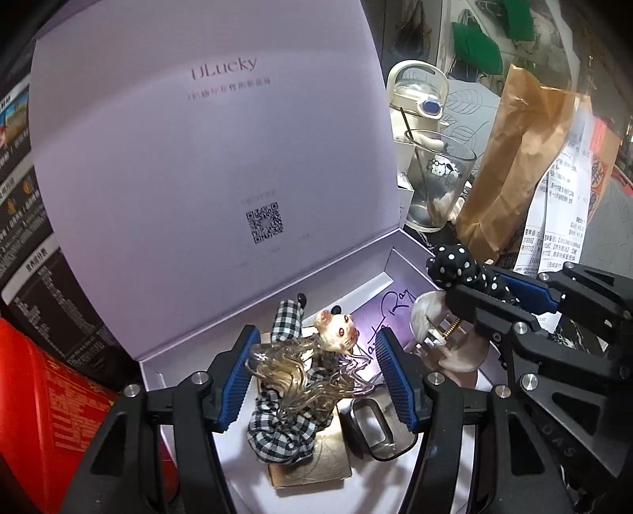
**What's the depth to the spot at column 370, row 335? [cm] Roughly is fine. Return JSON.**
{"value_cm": 17}

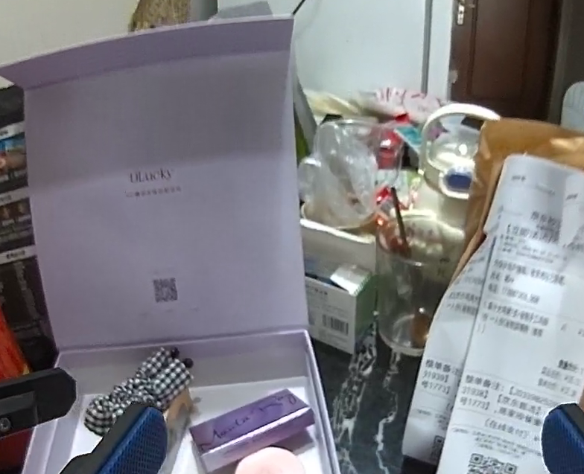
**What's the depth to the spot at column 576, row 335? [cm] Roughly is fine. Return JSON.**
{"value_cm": 22}

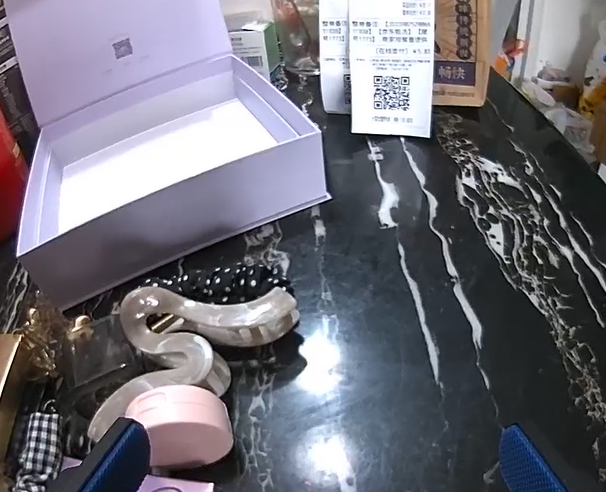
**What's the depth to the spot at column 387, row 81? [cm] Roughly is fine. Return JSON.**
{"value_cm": 36}

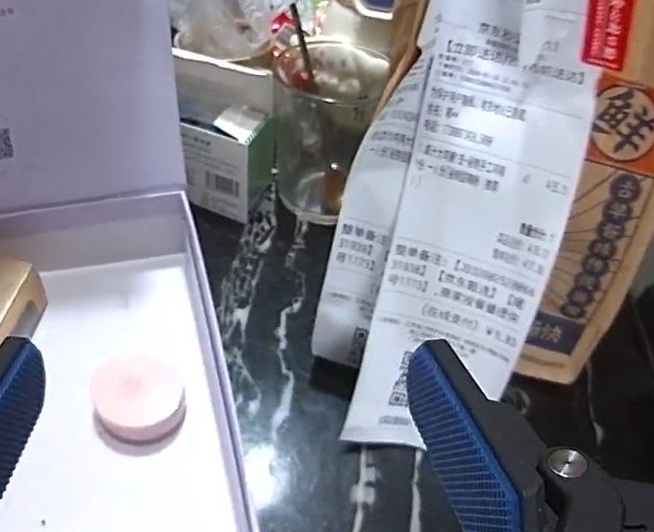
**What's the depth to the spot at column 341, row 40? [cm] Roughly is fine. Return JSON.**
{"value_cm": 40}

